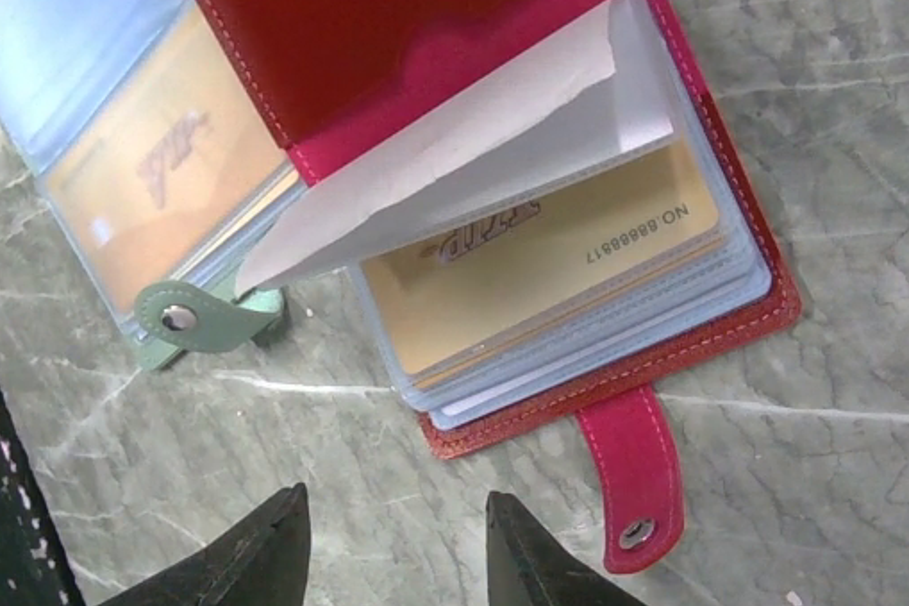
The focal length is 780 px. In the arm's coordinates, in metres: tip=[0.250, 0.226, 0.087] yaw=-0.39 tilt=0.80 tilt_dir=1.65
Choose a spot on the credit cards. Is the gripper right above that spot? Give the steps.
Credit cards: pixel (547, 276)
Spot straight below the gripper: (514, 439)
Error right in the image ≈ 0.013 m
Error up in the image ≈ 0.044 m
Image right, in the arm's axes = (cos(yaw), sin(yaw)) = (cos(-0.39), sin(-0.39)) = (0.925, -0.380)
Image up, in the arm's axes = (-sin(yaw), cos(yaw)) = (0.380, 0.925)
Move = error right * image right + error up * image up = 0.013 * (0.925, -0.380) + 0.044 * (0.380, 0.925) = (0.029, 0.036) m
New position = tip + move = (0.250, 0.226) + (0.029, 0.036) = (0.279, 0.262) m
Distance to move = sqrt(0.029^2 + 0.036^2) = 0.046 m
Lined up (within 0.02 m)? 0.046 >= 0.02, so no
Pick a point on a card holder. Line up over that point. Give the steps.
Card holder: pixel (708, 329)
Spot straight below the gripper: (514, 439)
Error right in the image ≈ 0.049 m
Error up in the image ≈ 0.032 m
Image right, in the arm's axes = (cos(yaw), sin(yaw)) = (cos(-0.39), sin(-0.39)) = (0.925, -0.380)
Image up, in the arm's axes = (-sin(yaw), cos(yaw)) = (0.380, 0.925)
Move = error right * image right + error up * image up = 0.049 * (0.925, -0.380) + 0.032 * (0.380, 0.925) = (0.057, 0.011) m
New position = tip + move = (0.250, 0.226) + (0.057, 0.011) = (0.307, 0.237) m
Distance to move = sqrt(0.057^2 + 0.011^2) = 0.058 m
Lined up to begin with (within 0.02 m)? 0.058 >= 0.02, so no
